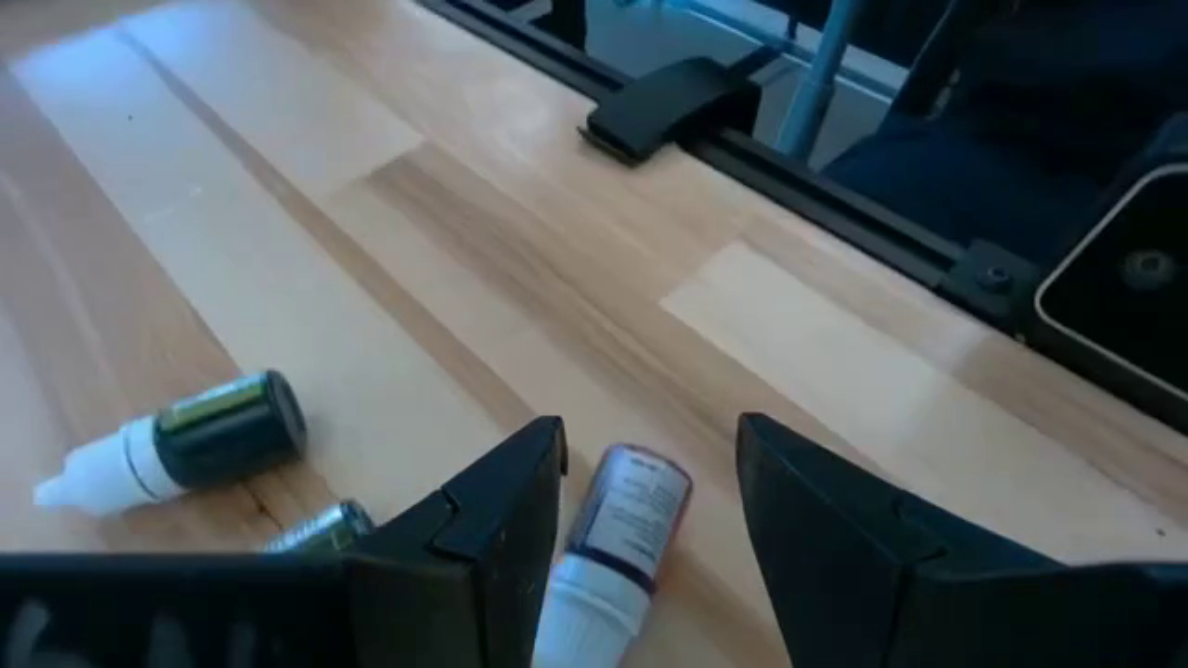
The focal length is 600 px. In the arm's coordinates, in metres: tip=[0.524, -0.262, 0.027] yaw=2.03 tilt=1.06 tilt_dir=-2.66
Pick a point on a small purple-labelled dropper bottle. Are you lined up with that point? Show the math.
Small purple-labelled dropper bottle: pixel (622, 529)
Spot straight below the gripper: (652, 455)
Gap right in the image ≈ -0.007 m
Gap up in the image ≈ -0.013 m
Image right, in the arm's axes = (cos(yaw), sin(yaw)) = (cos(2.03), sin(2.03)) = (-0.443, 0.896)
Image up, in the arm's axes = (-sin(yaw), cos(yaw)) = (-0.896, -0.443)
Move = gap right × image right + gap up × image up = -0.007 × (-0.443, 0.896) + (-0.013) × (-0.896, -0.443) = (0.015, -0.001) m
New position = tip + move = (0.524, -0.262) + (0.015, -0.001) = (0.539, -0.263) m
Distance to move = √(0.015² + (-0.001)²) = 0.015 m
Lined up (within 0.02 m)? 0.015 < 0.02, so yes
